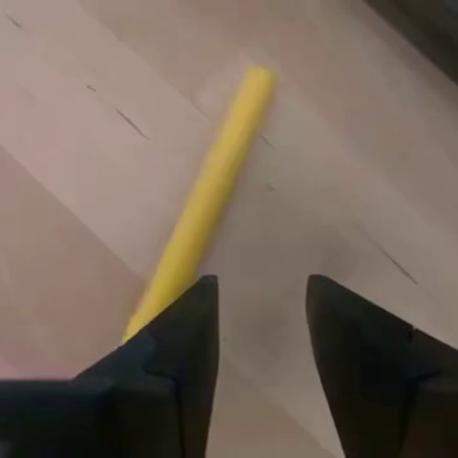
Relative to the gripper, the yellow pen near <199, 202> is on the left.
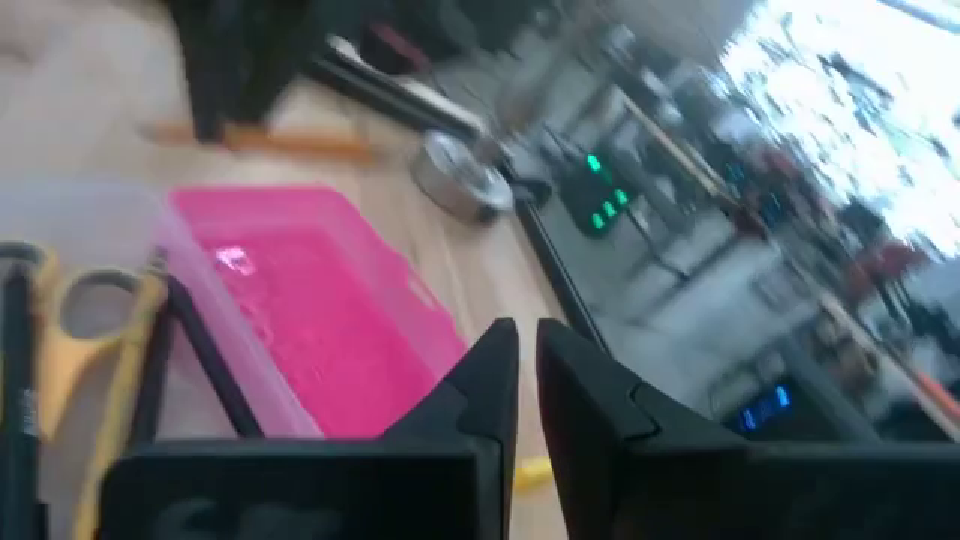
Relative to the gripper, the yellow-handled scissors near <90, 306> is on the left.
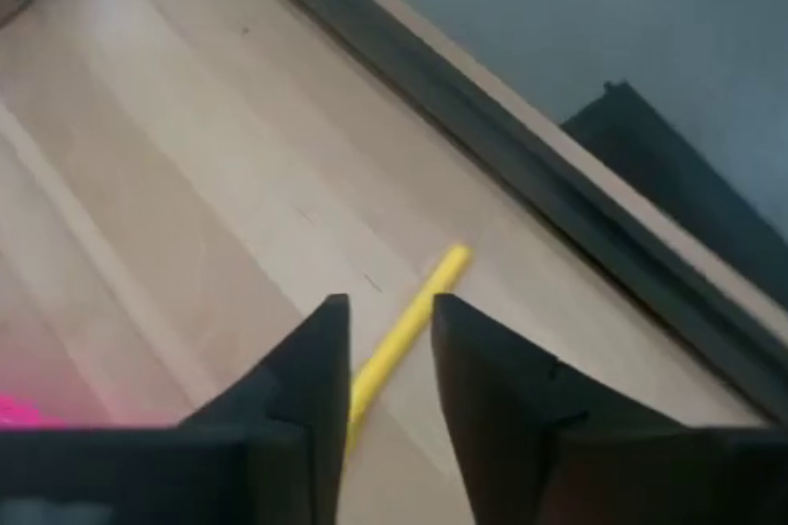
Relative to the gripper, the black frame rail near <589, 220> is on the right.
